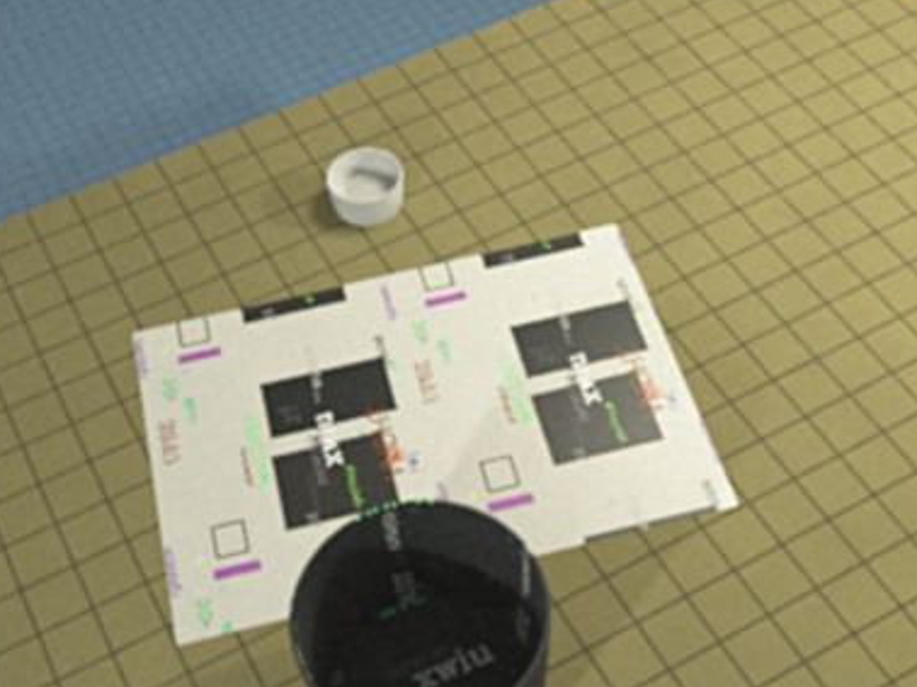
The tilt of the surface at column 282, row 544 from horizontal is 0 deg.
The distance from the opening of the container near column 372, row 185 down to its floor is 0.019 metres.
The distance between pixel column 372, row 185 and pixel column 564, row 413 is 0.212 metres.
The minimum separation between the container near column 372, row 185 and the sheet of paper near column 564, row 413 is 0.043 metres.
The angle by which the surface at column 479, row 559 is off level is 87 deg.
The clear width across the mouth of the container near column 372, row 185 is 0.044 metres.
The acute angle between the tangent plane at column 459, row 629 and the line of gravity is 90 deg.
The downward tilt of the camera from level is 51 deg.
